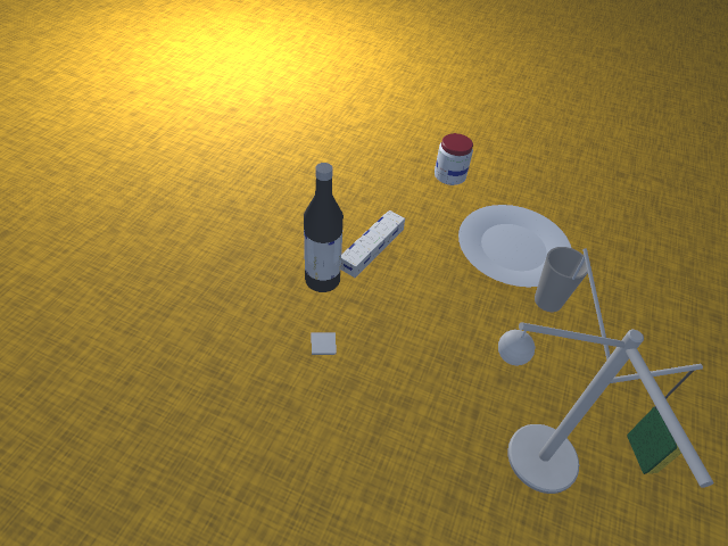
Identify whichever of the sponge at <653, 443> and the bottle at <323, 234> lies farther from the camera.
bottle

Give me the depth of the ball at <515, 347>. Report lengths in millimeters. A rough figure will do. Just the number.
645

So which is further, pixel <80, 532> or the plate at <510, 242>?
plate at <510, 242>

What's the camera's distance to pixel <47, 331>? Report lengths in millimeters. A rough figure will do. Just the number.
1066

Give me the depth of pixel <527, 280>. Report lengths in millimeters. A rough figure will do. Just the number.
1217

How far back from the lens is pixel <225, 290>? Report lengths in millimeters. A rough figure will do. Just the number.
1160

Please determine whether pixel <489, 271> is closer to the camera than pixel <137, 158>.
Yes.

